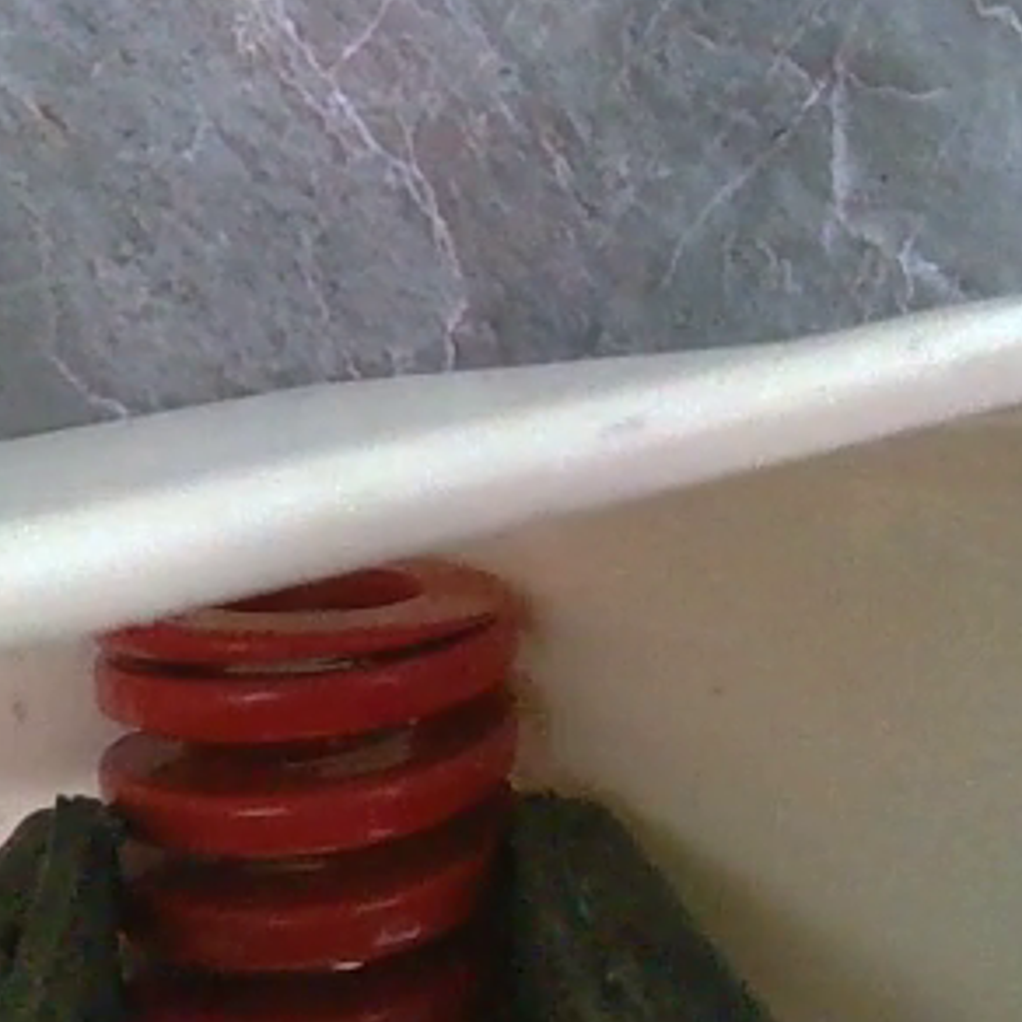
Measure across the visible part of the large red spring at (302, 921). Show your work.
Actual size ≈ 2.3 cm
Opposite edges: (129, 922), (486, 920)
Size in the image = √((486 - 129)² + (922 - 920)²) = 357 px
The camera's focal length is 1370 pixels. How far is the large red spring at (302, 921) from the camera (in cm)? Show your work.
Distance = focal length · actual size / size in the image = 1370 · 2.3 / 357 = 8.8 cm
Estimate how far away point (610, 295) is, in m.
0.124
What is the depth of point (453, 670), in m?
0.088
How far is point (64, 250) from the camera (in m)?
0.107
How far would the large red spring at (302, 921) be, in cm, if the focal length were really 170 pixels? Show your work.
Distance = focal length · actual size / size in the image = 170 · 2.3 / 357 = 1.1 cm
